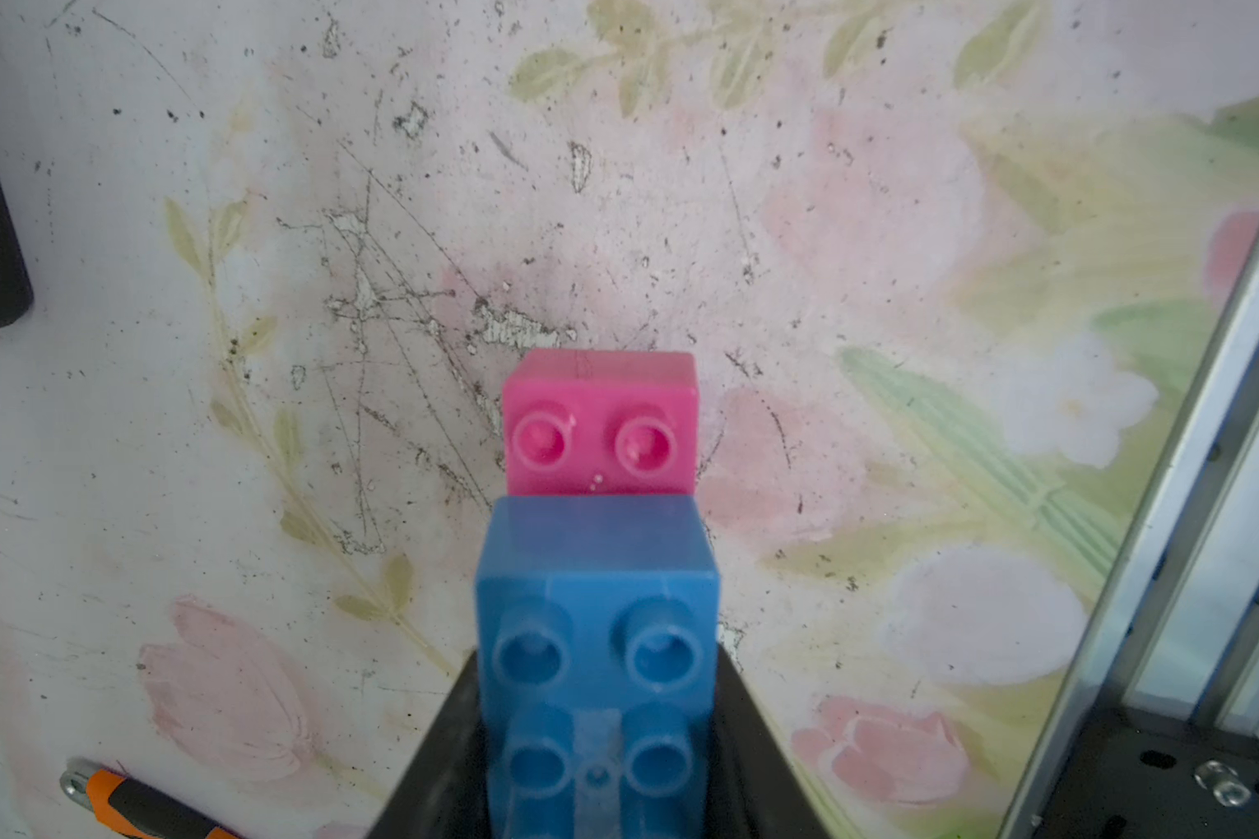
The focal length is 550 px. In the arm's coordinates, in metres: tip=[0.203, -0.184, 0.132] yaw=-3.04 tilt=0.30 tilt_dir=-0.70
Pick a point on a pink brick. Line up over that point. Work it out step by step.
Pink brick: pixel (599, 411)
Going straight down, the gripper lands at: (596, 679)
Offset right in the image ≈ 0.001 m
Offset up in the image ≈ 0.045 m
Image right, in the arm's axes = (cos(yaw), sin(yaw)) = (cos(-3.04), sin(-3.04)) = (-0.995, -0.101)
Image up, in the arm's axes = (-sin(yaw), cos(yaw)) = (0.101, -0.995)
Move = offset right · image right + offset up · image up = 0.001 · (-0.995, -0.101) + 0.045 · (0.101, -0.995) = (0.004, -0.045) m
New position = tip + move = (0.203, -0.184) + (0.004, -0.045) = (0.207, -0.229) m
Distance to move = √(0.004² + (-0.045)²) = 0.045 m
Already lined up (within 0.02 m)? 0.045 ≥ 0.02, so no
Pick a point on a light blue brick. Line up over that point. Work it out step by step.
Light blue brick: pixel (599, 569)
Going straight down, the gripper lands at: (596, 679)
Offset right in the image ≈ 0.004 m
Offset up in the image ≈ 0.032 m
Image right, in the arm's axes = (cos(yaw), sin(yaw)) = (cos(-3.04), sin(-3.04)) = (-0.995, -0.101)
Image up, in the arm's axes = (-sin(yaw), cos(yaw)) = (0.101, -0.995)
Move = offset right · image right + offset up · image up = 0.004 · (-0.995, -0.101) + 0.032 · (0.101, -0.995) = (-0.001, -0.032) m
New position = tip + move = (0.203, -0.184) + (-0.001, -0.032) = (0.202, -0.216) m
Distance to move = √((-0.001)² + (-0.032)²) = 0.032 m
Already lined up (within 0.02 m)? 0.032 ≥ 0.02, so no
